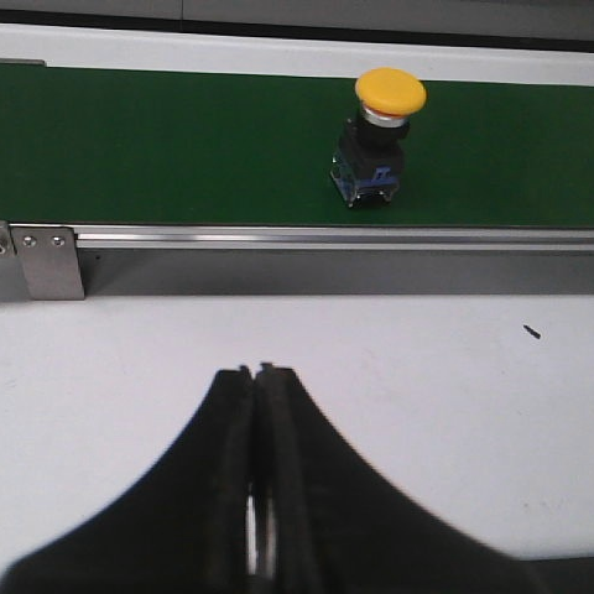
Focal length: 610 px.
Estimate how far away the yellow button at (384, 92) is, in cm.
33.2
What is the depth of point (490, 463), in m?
0.350
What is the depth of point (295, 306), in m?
0.407
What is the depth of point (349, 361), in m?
0.384
